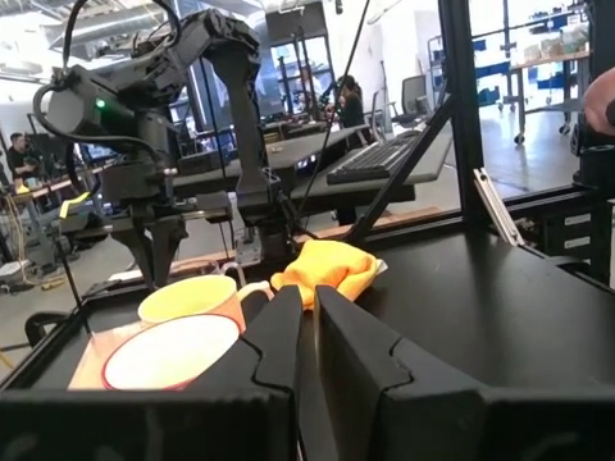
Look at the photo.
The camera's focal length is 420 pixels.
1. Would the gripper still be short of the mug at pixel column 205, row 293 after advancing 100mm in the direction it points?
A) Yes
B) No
A) Yes
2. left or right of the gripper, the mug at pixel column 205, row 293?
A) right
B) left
B) left
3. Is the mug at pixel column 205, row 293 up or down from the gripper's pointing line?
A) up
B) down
B) down
